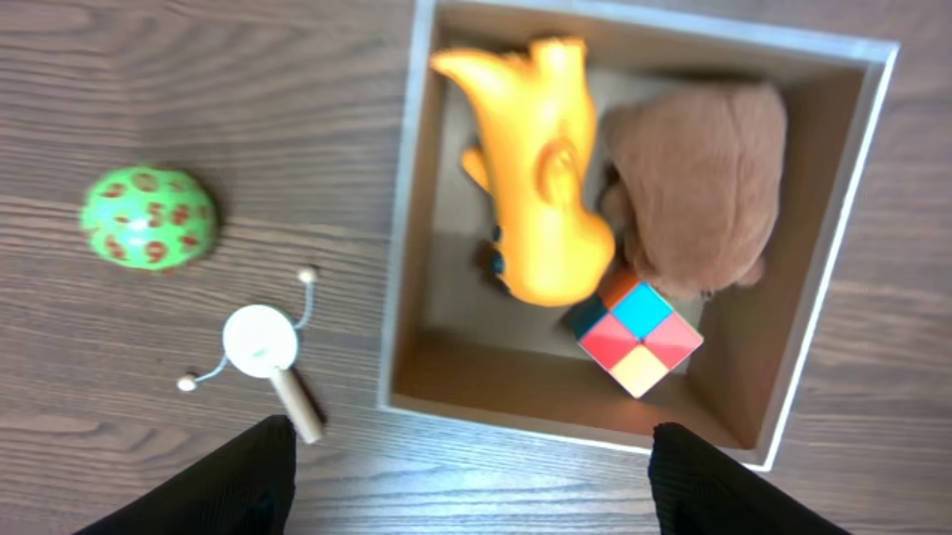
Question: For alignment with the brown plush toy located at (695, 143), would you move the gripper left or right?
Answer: right

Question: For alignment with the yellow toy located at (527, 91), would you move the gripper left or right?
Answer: right

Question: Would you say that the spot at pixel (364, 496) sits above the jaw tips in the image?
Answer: no

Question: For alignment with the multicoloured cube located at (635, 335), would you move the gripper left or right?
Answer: right

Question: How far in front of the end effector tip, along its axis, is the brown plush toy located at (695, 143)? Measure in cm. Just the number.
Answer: 15.0

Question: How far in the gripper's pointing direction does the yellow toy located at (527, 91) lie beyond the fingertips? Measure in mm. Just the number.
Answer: 166

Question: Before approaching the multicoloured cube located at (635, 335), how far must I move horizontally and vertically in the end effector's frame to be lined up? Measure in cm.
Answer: 8.7 right and 7.6 down

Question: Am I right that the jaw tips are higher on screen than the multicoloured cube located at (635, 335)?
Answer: no

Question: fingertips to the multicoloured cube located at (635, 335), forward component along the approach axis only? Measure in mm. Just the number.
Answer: 151

